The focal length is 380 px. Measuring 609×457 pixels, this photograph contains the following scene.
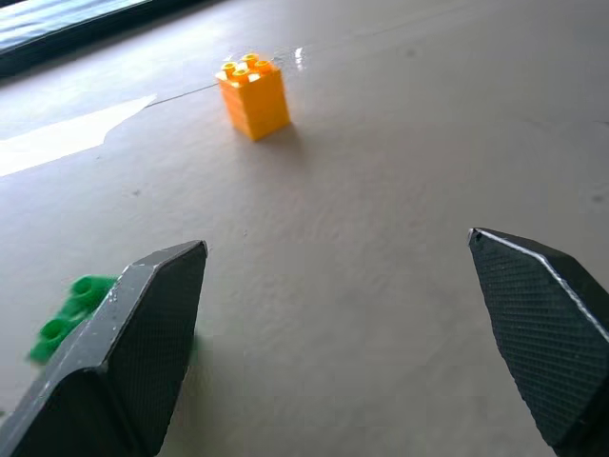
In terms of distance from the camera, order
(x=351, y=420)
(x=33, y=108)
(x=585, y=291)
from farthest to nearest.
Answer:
(x=33, y=108), (x=351, y=420), (x=585, y=291)

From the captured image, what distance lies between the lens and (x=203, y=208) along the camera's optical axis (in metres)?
0.22

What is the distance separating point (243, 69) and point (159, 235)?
12.0 cm

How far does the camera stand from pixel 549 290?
7.0 cm

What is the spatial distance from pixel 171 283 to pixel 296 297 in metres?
0.09

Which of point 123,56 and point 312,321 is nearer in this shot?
point 312,321

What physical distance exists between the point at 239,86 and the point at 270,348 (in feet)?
0.54

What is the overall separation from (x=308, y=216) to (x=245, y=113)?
0.10m

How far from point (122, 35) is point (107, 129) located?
238mm

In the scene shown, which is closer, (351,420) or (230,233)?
(351,420)

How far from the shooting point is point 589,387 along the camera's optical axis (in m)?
0.06

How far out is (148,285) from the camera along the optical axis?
0.226ft

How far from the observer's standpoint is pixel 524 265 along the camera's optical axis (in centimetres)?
7.8

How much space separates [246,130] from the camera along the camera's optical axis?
25.9 centimetres

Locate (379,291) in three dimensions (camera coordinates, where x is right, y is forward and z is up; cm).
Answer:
(3.1, 15.6, -2.6)

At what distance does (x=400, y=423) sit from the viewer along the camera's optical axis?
0.12 meters

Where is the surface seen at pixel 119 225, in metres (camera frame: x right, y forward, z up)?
(-0.107, 0.216, 0.003)

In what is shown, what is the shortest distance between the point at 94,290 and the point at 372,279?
0.359 feet

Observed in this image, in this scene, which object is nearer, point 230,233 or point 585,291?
point 585,291

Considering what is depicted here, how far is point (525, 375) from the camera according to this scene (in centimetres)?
7.8

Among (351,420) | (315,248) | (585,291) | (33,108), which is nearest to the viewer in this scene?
(585,291)

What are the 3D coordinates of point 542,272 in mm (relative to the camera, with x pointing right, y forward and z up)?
(46, 71, -8)

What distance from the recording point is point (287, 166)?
23.1cm
